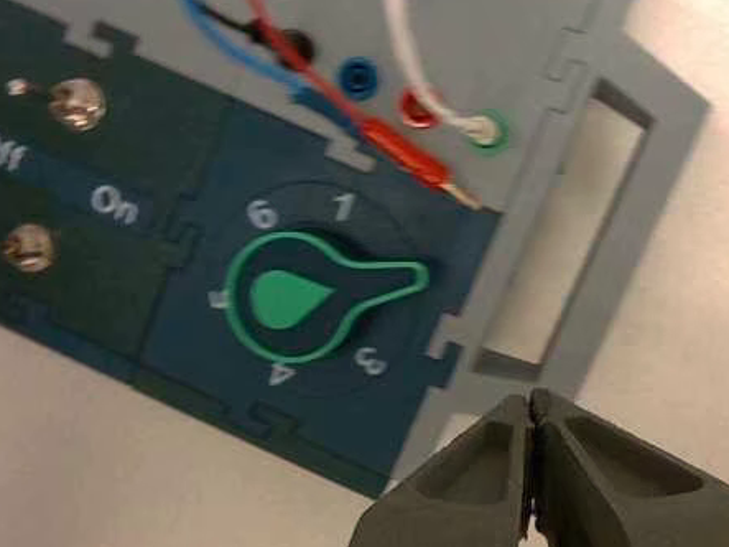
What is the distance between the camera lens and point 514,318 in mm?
306

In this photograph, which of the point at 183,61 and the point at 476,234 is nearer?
the point at 476,234

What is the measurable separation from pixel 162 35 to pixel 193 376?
0.11 m

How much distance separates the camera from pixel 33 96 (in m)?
0.26

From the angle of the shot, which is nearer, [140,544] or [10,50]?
[10,50]

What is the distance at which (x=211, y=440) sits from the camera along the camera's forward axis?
349 millimetres

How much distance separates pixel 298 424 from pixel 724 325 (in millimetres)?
183

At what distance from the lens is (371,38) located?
0.746ft

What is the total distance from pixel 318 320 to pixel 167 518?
0.19 m

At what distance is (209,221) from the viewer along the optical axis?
0.812 ft

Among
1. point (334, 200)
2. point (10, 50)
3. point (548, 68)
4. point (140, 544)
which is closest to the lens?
point (548, 68)

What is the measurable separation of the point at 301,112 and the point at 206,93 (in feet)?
0.11

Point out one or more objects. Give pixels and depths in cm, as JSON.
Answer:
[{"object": "green-topped rotary knob", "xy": [292, 300], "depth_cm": 22.1}]

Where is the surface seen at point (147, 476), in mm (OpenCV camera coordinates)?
(-103, 99, 360)

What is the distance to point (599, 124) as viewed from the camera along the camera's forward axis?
11.36 inches

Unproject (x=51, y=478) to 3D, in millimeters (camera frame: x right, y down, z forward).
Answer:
(-151, 102, 374)

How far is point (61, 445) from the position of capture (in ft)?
1.21

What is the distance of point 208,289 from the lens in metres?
0.25
